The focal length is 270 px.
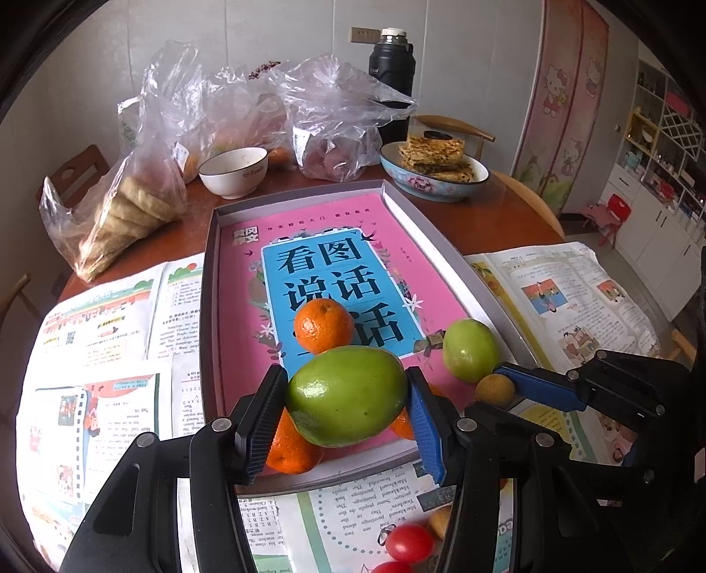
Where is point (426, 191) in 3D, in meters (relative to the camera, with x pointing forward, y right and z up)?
(0.356, 0.112, 0.159)

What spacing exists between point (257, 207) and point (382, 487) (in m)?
0.317

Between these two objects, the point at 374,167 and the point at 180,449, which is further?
the point at 374,167

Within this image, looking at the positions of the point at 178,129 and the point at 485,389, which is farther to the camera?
the point at 178,129

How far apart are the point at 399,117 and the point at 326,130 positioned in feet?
0.376

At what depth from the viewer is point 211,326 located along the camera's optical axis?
200 millimetres

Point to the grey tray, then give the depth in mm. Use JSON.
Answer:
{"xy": [210, 273], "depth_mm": 232}

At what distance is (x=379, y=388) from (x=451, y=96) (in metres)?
1.378

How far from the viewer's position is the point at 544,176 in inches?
54.53

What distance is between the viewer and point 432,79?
2.820 feet

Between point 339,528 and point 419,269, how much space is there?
0.770 ft

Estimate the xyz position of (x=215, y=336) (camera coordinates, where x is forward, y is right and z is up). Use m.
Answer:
(0.202, -0.108, -0.028)

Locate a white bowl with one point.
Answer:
[233,169]

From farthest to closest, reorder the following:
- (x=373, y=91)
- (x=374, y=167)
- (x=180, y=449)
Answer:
(x=374, y=167) > (x=373, y=91) > (x=180, y=449)

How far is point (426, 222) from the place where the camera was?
10.77 inches

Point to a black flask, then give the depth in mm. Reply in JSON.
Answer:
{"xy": [392, 74], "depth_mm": 413}

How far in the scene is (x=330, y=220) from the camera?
1.042ft

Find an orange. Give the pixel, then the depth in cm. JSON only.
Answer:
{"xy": [289, 449], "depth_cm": 12.4}

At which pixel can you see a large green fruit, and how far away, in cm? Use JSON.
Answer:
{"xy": [347, 394], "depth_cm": 9.5}

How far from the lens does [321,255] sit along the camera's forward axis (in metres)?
0.277

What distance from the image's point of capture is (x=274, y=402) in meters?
0.096

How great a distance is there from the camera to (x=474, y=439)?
69 mm
